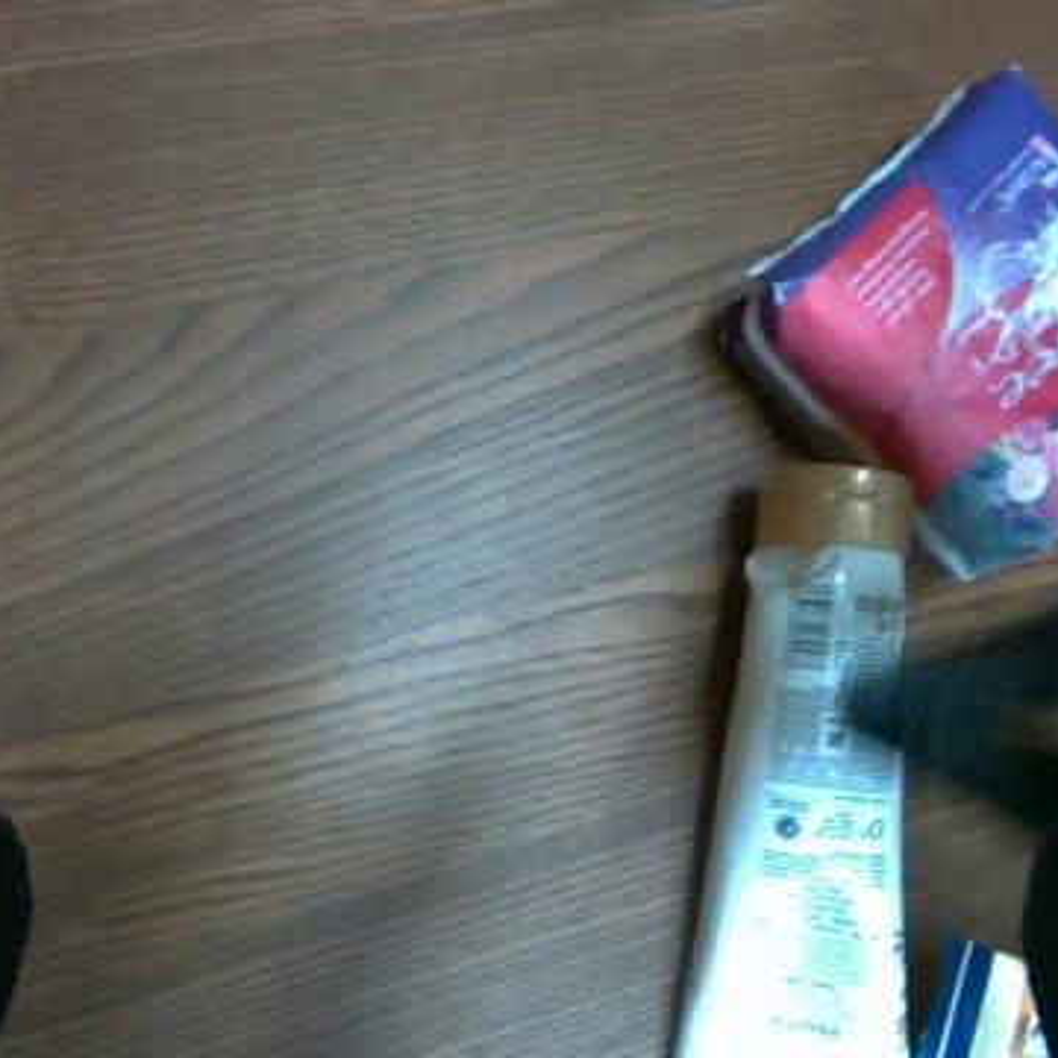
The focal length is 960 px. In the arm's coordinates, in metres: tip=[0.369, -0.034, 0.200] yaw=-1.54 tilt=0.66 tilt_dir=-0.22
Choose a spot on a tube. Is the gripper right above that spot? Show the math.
Tube: at (794, 968)
Spot straight below the gripper: (379, 756)
Error right in the picture ≈ 0.125 m
Error up in the picture ≈ -0.062 m
Picture right, in the arm's axes = (cos(yaw), sin(yaw)) = (cos(-1.54), sin(-1.54)) = (0.031, -1.000)
Picture up, in the arm's axes = (-sin(yaw), cos(yaw)) = (1.000, 0.031)
Move = error right × picture right + error up × picture up = 0.125 × (0.031, -1.000) + (-0.062) × (1.000, 0.031) = (-0.058, -0.127) m
Target = tip + move = (0.369, -0.034) + (-0.058, -0.127) = (0.311, -0.161) m
Length of the move = √((-0.058)² + (-0.127)²) = 0.140 m
Lined up (within 0.02 m)? 0.140 ≥ 0.02, so no
